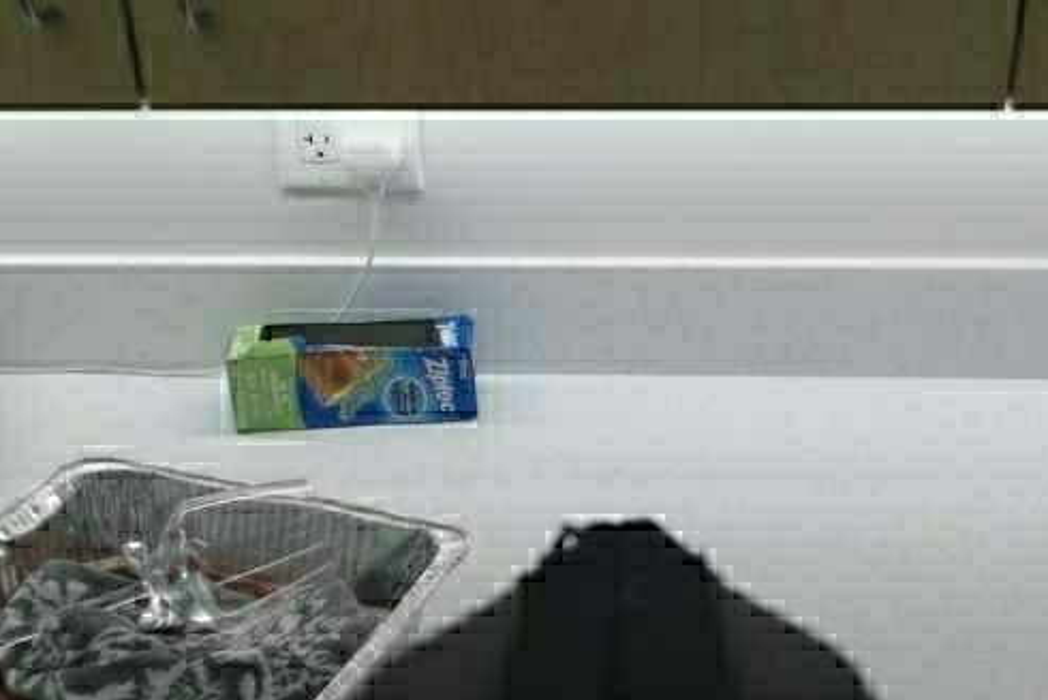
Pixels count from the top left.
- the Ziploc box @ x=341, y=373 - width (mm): 71
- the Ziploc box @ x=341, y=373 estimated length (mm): 170
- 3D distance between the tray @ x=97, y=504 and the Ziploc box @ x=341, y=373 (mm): 201
